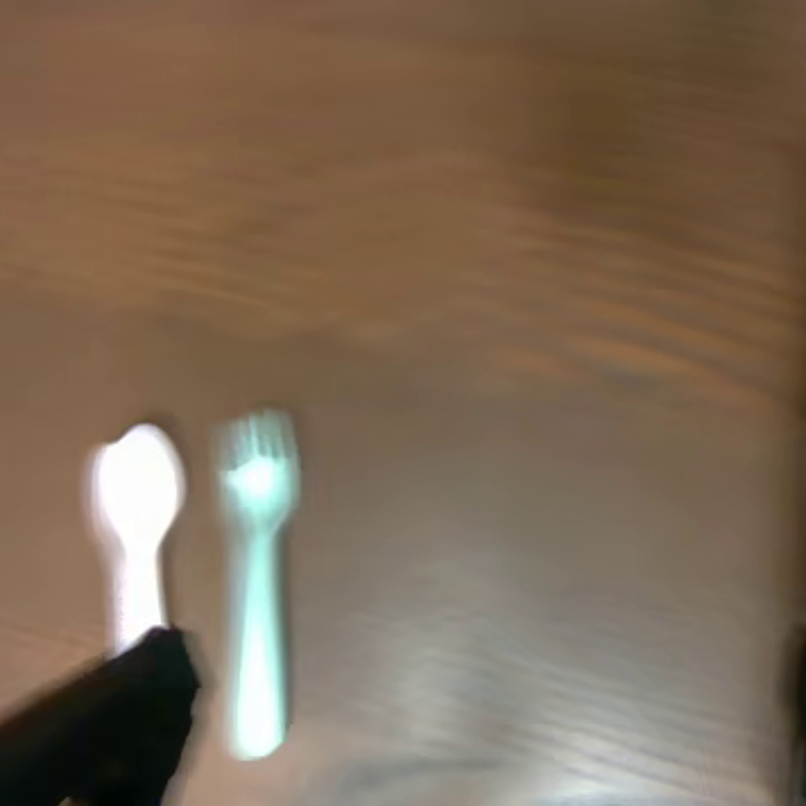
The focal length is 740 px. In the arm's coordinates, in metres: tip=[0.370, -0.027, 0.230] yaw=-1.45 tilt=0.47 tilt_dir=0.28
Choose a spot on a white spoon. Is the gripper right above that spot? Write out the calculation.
White spoon: at (136, 483)
Spot straight below the gripper: (527, 488)
Offset right in the image ≈ -0.186 m
Offset up in the image ≈ -0.002 m
Image right, in the arm's axes = (cos(yaw), sin(yaw)) = (cos(-1.45), sin(-1.45)) = (0.121, -0.993)
Image up, in the arm's axes = (-sin(yaw), cos(yaw)) = (0.993, 0.121)
Move = offset right × image right + offset up × image up = -0.186 × (0.121, -0.993) + (-0.002) × (0.993, 0.121) = (-0.024, 0.184) m
New position = tip + move = (0.370, -0.027) + (-0.024, 0.184) = (0.346, 0.157) m
Distance to move = √((-0.024)² + 0.184²) = 0.186 m
Lined up (within 0.02 m)? 0.186 ≥ 0.02, so no
